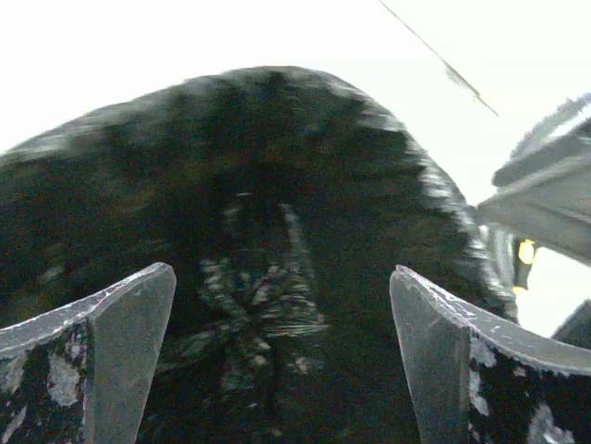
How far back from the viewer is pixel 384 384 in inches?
12.63

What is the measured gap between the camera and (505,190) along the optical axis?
0.23 meters

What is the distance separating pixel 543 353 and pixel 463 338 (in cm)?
1.8

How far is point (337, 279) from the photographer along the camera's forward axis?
1.128 ft

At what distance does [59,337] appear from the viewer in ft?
0.26

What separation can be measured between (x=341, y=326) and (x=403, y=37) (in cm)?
47.3

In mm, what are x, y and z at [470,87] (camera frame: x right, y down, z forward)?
(268, -205, 606)

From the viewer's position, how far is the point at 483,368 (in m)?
0.07

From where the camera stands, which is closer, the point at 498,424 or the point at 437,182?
the point at 498,424

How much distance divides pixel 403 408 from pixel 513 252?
321 mm

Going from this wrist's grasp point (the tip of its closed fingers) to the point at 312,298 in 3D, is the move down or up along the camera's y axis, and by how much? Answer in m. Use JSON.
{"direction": "down", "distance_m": 0.054}

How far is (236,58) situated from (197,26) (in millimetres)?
77

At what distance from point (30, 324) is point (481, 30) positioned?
2.442ft

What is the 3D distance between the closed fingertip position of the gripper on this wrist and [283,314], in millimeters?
253

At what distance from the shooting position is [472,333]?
83 millimetres

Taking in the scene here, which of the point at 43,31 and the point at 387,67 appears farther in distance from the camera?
the point at 387,67

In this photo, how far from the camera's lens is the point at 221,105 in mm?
233

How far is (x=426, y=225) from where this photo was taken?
24.1cm

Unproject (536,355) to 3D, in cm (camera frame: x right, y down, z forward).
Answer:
(4.1, 2.3, 6.7)

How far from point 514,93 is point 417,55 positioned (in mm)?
158

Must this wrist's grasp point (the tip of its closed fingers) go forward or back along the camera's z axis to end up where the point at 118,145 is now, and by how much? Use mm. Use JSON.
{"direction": "forward", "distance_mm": 58}

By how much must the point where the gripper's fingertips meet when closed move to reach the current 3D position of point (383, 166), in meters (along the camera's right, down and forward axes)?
(0.059, -0.052, 0.090)

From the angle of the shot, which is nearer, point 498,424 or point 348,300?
point 498,424

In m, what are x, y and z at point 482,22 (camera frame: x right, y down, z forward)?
(0.307, -0.326, 0.649)

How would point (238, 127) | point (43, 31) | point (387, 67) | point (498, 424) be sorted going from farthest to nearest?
point (387, 67) → point (43, 31) → point (238, 127) → point (498, 424)

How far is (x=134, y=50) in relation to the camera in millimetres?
548

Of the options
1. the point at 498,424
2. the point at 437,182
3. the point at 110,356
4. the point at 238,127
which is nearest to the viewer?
the point at 498,424
